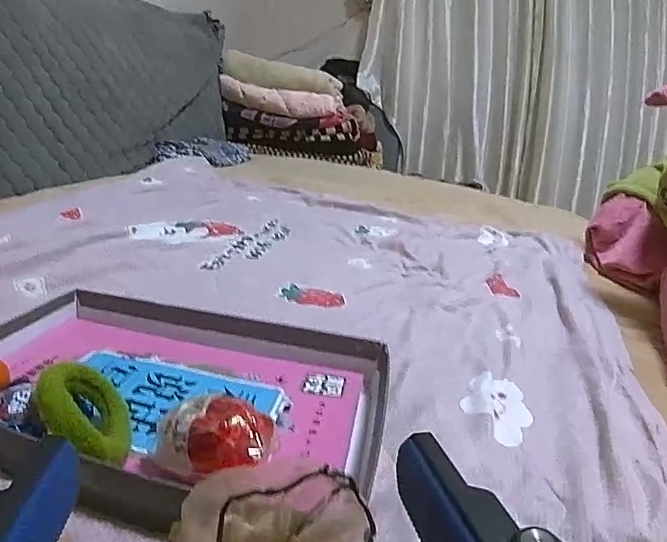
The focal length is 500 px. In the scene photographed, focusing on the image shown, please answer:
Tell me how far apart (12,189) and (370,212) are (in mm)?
779

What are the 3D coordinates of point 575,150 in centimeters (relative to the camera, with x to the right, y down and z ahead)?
(141.2, -69.6, 257.4)

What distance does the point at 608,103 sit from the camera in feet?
8.05

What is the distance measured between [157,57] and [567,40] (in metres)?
2.22

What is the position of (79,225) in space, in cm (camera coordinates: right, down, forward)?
(-39.6, -7.7, 71.1)

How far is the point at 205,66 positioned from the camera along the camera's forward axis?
181.7 cm

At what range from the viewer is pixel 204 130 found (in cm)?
183.3

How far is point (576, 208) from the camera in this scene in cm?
266.0

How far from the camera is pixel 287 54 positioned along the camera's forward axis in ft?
9.07

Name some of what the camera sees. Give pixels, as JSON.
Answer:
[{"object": "tray", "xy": [377, 389]}]

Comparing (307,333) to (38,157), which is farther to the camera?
(38,157)

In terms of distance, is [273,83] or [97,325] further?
[273,83]

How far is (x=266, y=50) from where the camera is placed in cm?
279.9

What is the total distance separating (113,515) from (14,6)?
1.16 m

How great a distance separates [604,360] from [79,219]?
2.546 ft

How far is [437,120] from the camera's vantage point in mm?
2752

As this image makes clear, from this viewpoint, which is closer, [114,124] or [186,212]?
[186,212]

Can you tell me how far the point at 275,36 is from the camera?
2771mm
